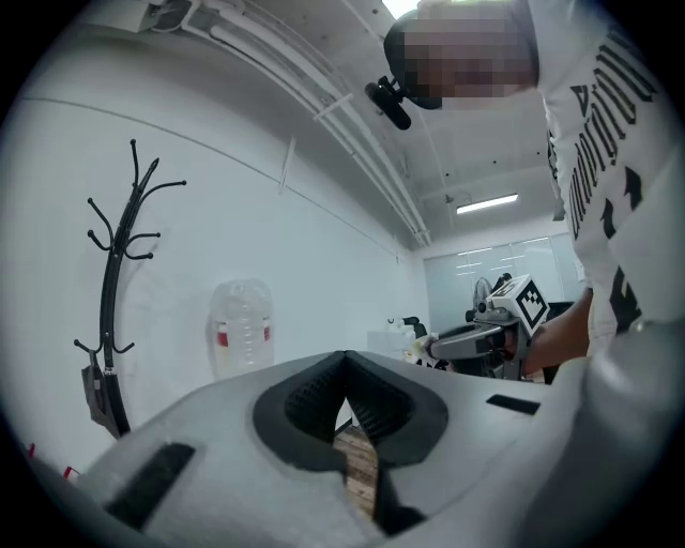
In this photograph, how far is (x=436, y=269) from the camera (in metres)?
3.566

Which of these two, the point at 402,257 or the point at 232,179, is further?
the point at 402,257

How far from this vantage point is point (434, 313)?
3369 mm

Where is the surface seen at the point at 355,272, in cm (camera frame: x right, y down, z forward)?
(14.3, -0.5, 177.4)

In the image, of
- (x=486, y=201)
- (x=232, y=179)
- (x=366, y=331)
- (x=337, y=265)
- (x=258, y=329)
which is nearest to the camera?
(x=258, y=329)

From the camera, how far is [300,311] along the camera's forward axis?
1.117 meters

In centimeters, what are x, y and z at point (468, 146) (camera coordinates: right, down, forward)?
(218.3, -221.5, 194.8)

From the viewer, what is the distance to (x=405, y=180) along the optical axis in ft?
7.230

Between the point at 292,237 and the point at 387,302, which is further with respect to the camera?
the point at 387,302

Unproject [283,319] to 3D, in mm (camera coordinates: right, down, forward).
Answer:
(-391, 305, 997)

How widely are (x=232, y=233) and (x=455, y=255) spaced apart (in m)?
4.155

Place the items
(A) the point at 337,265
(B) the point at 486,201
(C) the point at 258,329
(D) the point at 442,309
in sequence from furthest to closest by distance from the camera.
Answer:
1. (D) the point at 442,309
2. (B) the point at 486,201
3. (A) the point at 337,265
4. (C) the point at 258,329

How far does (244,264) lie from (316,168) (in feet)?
4.166

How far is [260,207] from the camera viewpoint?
3.206ft

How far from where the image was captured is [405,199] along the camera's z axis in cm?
229.0

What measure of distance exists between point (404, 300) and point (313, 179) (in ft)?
8.437

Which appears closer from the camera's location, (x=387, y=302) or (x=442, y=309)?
(x=387, y=302)

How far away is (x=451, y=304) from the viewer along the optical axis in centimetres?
318.0

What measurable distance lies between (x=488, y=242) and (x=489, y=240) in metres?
0.062

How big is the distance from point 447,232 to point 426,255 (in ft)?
2.573

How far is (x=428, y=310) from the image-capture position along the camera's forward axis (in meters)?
3.465

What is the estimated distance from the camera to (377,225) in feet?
8.105

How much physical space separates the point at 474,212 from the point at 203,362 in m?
5.029
